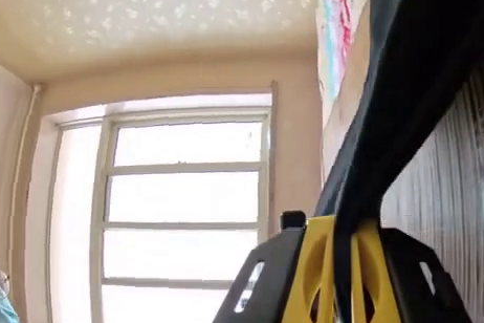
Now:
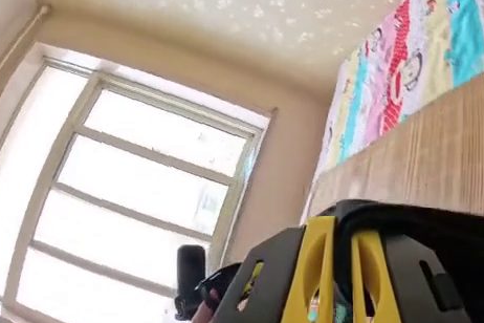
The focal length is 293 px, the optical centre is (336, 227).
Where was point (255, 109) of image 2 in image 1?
[255, 90]
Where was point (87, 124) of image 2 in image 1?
[116, 164]
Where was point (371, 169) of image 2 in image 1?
[346, 107]
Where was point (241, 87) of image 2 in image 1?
[234, 75]
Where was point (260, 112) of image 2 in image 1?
[261, 91]
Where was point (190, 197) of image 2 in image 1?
[226, 193]
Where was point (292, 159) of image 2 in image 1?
[306, 124]
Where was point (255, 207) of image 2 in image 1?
[282, 182]
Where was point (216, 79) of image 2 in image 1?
[209, 78]
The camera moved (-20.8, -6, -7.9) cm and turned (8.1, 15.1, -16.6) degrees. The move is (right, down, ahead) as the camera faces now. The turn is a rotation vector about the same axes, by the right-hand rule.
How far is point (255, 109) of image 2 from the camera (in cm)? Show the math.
Match in image 1: (255, 90)
Lens distortion: too large to triangulate
Estimated depth ≈ 174.0 cm
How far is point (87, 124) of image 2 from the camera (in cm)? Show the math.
Match in image 1: (116, 164)
Lens distortion: too large to triangulate
Estimated depth ≈ 149.7 cm
